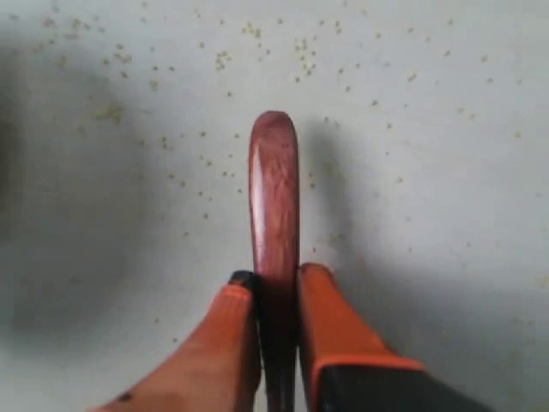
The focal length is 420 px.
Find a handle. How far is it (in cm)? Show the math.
Pixel: (273, 167)
Opposite edges: (254, 262), (298, 261)
Size in pixels = sqrt((298 - 254)**2 + (262 - 261)**2) = 44 px
Real size ~ 1.1 cm
Depth = focal length * real size / size in pixels = 420 * 1.1 / 44 = 10.5 cm
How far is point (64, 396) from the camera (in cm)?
15.5
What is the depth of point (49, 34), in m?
0.144
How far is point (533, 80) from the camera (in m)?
0.126
